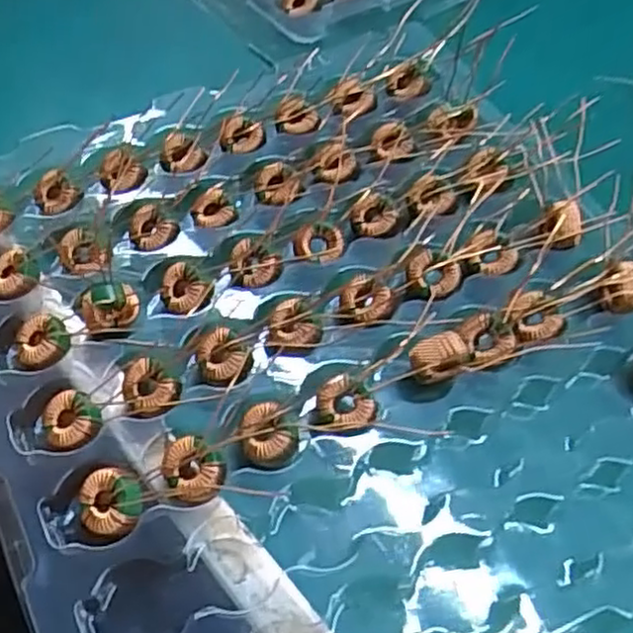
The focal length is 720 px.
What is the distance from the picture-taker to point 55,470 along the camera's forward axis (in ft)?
0.786

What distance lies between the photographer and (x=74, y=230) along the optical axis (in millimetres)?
294

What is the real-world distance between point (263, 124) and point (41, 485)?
0.207m

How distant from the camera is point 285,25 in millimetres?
411

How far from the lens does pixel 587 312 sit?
1.036 feet

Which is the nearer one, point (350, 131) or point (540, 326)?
point (540, 326)

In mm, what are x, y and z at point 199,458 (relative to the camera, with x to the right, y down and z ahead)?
(-42, 50, 248)

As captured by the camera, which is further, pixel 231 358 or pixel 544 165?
pixel 544 165

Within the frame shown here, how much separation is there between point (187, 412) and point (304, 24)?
0.250 meters

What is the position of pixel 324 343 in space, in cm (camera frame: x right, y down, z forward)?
(0.1, 1.1, 28.8)

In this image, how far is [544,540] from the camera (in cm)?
26.6

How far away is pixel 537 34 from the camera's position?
465 millimetres

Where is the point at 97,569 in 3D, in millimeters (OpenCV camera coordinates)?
(-71, 82, 220)

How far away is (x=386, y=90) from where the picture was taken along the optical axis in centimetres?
38.5

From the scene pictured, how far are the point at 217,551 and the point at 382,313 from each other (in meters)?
0.116

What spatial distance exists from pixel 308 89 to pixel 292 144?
0.036 meters

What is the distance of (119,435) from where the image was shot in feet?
0.864

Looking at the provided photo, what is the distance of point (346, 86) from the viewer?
1.236 ft

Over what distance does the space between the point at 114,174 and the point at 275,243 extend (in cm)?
8.6

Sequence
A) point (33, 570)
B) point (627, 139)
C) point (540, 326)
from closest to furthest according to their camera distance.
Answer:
point (33, 570)
point (540, 326)
point (627, 139)

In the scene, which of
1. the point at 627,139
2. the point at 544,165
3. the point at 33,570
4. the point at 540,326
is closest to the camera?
the point at 33,570

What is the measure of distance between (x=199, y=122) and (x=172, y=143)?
0.68 inches

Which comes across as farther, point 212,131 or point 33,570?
point 212,131
